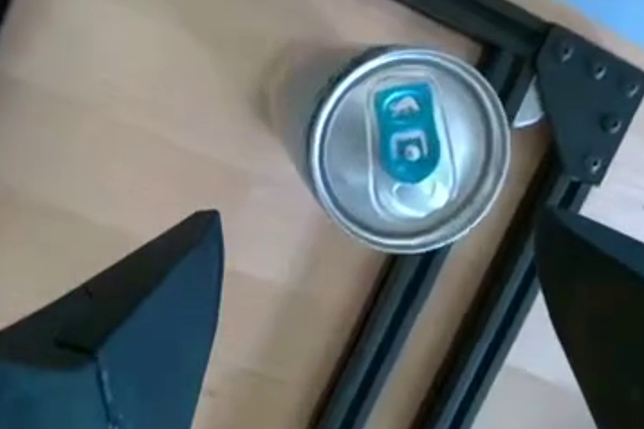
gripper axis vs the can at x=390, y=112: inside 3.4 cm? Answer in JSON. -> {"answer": true}
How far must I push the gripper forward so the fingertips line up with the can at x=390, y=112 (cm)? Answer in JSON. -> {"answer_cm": 4.2}
